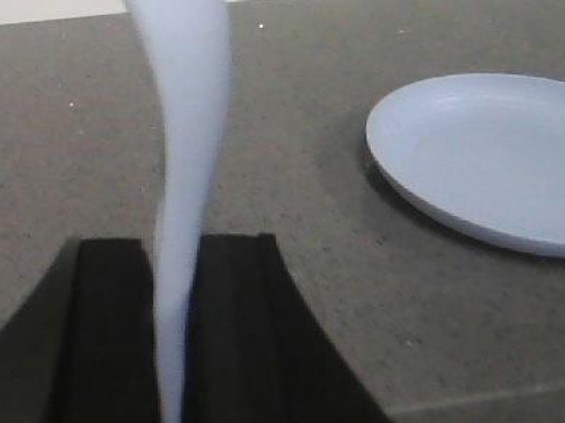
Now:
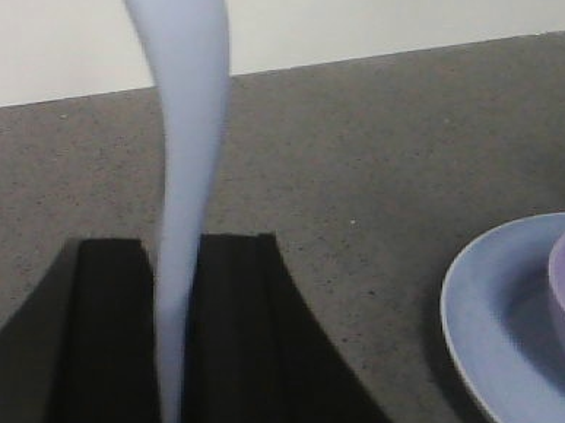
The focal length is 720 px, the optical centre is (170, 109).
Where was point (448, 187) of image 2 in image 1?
[399, 69]
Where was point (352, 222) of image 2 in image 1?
[320, 88]
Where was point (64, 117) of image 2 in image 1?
[107, 26]
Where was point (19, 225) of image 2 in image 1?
[72, 88]
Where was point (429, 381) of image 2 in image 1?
[354, 169]
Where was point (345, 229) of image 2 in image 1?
[313, 92]
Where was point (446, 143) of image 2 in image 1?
[404, 44]
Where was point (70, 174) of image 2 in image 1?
[111, 60]
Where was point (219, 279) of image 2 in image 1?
on the gripper
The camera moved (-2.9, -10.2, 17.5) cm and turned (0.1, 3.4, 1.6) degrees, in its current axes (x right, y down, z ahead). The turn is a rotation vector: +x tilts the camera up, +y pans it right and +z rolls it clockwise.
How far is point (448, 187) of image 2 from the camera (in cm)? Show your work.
In image 1: (399, 69)
Lens distortion: small
Without the rotation = (399, 69) rotated by (-0.1, -3.4, -1.6) degrees = (352, 65)
Parallax in y = 65 - 187 = -122 px
Pixels from centre = 65 - 109 = -44 px
Depth = (focal length * move down - pixels from centre * move ahead) / parallax = (720 * (-10.2) - (-44) * 17.5) / (-122) = (-7344 - (-770)) / (-122) = -6574 / (-122) = 53.9 cm
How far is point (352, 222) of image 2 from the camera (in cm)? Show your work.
In image 1: (320, 88)
Lens distortion: small
Without the rotation = (320, 88) rotated by (-0.1, -3.4, -1.6) degrees = (275, 86)
Parallax in y = 86 - 222 = -136 px
Pixels from centre = 86 - 109 = -23 px
Depth = (focal length * move down - pixels from centre * move ahead) / parallax = (720 * (-10.2) - (-23) * 17.5) / (-136) = (-7344 - (-402.5)) / (-136) = -6941.5 / (-136) = 51.0 cm
